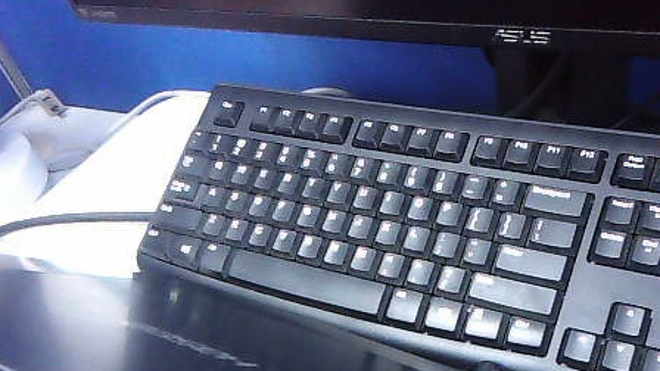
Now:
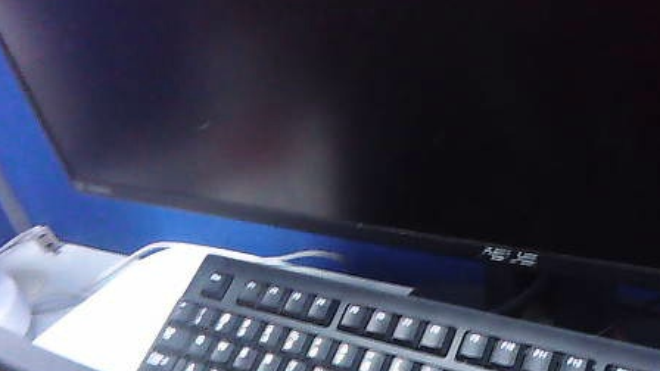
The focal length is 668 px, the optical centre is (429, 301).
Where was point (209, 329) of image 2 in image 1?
[227, 154]
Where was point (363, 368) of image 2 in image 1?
[380, 179]
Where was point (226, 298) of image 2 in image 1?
[239, 124]
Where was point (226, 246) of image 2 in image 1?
hidden
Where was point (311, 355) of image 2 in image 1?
[329, 170]
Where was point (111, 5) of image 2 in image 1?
out of view
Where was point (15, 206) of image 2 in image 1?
[14, 72]
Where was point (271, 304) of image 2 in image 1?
[285, 126]
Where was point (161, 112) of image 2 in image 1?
out of view
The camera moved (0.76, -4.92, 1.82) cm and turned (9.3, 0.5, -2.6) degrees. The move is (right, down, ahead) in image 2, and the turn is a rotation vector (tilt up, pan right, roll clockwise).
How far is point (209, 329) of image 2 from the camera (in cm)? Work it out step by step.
Same point in image 1: (227, 154)
Lens distortion: small
Without the rotation = (227, 154) rotated by (-9.3, -0.5, 2.6) degrees = (230, 256)
Disparity in y = 256 - 329 = -73 px
Pixels from centre = 256 - 301 = -45 px
Depth = (focal length · move down - pixels from centre · move ahead) / disparity = (668 · (-4.92) - (-45) · 1.82) / (-73) = (-3286.56 - (-81.9)) / (-73) = -3204.66 / (-73) = 43.9 cm
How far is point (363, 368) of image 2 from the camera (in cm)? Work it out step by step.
Same point in image 1: (380, 179)
Lens distortion: small
Without the rotation = (380, 179) rotated by (-9.3, -0.5, 2.6) degrees = (378, 286)
Disparity in y = 286 - 368 = -82 px
Pixels from centre = 286 - 301 = -15 px
Depth = (focal length · move down - pixels from centre · move ahead) / disparity = (668 · (-4.92) - (-15) · 1.82) / (-82) = (-3286.56 - (-27.3)) / (-82) = -3259.26 / (-82) = 39.7 cm
